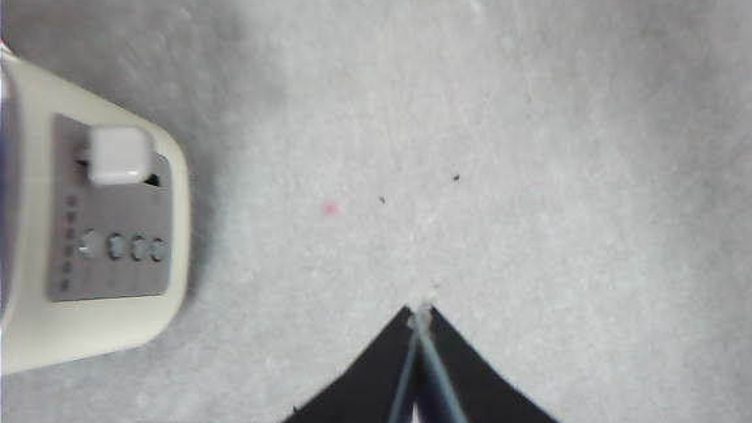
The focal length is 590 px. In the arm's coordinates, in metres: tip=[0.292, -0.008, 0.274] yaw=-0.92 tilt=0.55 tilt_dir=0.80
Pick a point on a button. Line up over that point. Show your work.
Button: at (137, 244)
Spot straight below the gripper: (459, 309)
Offset right in the picture ≈ -0.172 m
Offset up in the picture ≈ 0.034 m
Picture right, in the arm's axes = (cos(yaw), sin(yaw)) = (cos(-0.92), sin(-0.92)) = (0.606, -0.796)
Picture up, in the arm's axes = (-sin(yaw), cos(yaw)) = (0.796, 0.606)
Move = offset right * picture right + offset up * picture up = -0.172 * (0.606, -0.796) + 0.034 * (0.796, 0.606) = (-0.077, 0.158) m
New position = tip + move = (0.292, -0.008) + (-0.077, 0.158) = (0.215, 0.150) m
Distance to move = sqrt((-0.077)^2 + 0.158^2) = 0.176 m
Lined up before moving (within 0.02 m)? 0.176 >= 0.02, so no
